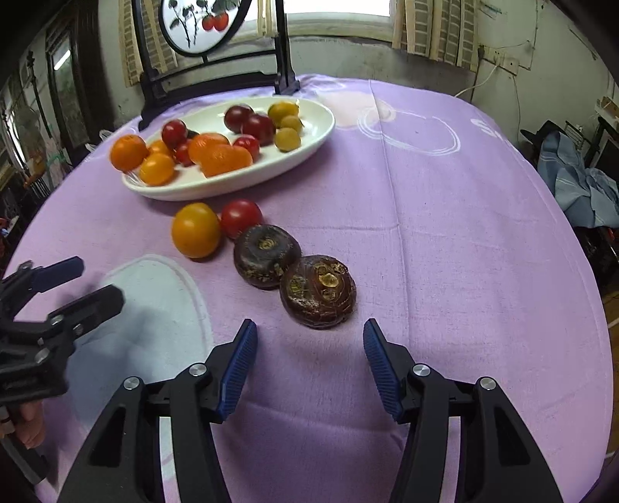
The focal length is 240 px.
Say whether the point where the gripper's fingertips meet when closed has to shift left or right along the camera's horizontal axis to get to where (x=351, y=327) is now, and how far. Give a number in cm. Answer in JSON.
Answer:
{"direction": "right", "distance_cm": 2.2}

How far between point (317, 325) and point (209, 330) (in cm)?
6.5

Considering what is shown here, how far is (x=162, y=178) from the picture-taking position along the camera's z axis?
19.7cm

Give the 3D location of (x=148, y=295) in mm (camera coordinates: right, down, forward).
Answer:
(-118, 23, 144)

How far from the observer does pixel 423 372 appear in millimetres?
72

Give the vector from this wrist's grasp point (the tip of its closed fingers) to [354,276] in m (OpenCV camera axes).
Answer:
(0.027, -0.028, 0.021)

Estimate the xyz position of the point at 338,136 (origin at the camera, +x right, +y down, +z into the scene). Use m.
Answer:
(0.034, -0.155, 0.261)

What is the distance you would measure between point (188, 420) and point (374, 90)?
52.0cm

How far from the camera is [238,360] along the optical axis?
90 millimetres

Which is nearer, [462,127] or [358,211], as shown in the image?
[358,211]

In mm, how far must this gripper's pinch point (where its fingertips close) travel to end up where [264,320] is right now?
28

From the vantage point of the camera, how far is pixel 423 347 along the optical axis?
0.118 m

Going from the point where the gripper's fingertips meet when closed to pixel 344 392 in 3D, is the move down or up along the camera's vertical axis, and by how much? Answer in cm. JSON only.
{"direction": "down", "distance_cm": 2.9}

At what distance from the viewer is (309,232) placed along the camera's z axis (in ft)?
0.566

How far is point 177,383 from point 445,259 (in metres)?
0.172

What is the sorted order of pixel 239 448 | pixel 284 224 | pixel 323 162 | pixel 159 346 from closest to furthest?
1. pixel 239 448
2. pixel 159 346
3. pixel 284 224
4. pixel 323 162

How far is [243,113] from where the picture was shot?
248mm

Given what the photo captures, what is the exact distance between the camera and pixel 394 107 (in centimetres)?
31.1

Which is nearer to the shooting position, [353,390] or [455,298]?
[353,390]

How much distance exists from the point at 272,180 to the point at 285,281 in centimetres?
12.3

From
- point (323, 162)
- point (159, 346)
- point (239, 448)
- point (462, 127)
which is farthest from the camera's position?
point (462, 127)

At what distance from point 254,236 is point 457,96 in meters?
1.104

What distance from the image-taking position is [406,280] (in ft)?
0.474

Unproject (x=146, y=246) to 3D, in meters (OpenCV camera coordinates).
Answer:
(-0.143, -0.015, 0.171)

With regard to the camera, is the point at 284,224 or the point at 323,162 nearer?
the point at 284,224

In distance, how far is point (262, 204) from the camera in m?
0.192

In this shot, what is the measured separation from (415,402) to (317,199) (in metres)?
0.167
